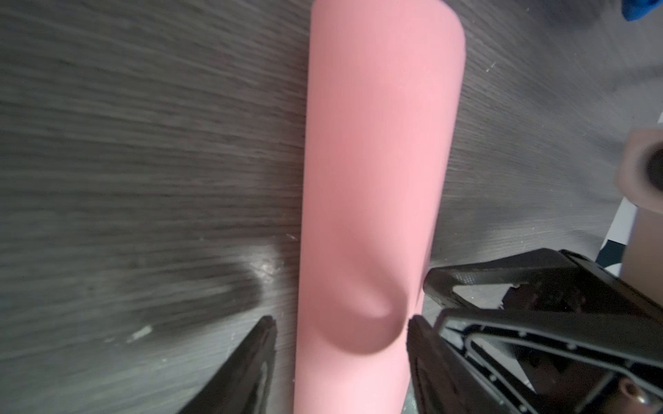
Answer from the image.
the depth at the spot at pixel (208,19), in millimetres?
About 69 millimetres.
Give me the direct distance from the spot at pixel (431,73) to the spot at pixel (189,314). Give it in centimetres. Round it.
About 12 centimetres.
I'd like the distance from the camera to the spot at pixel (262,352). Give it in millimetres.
About 80 millimetres.
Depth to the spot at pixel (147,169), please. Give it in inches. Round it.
About 3 inches.
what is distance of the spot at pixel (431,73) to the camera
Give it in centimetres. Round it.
About 7 centimetres.
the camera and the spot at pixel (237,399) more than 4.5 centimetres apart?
Yes.
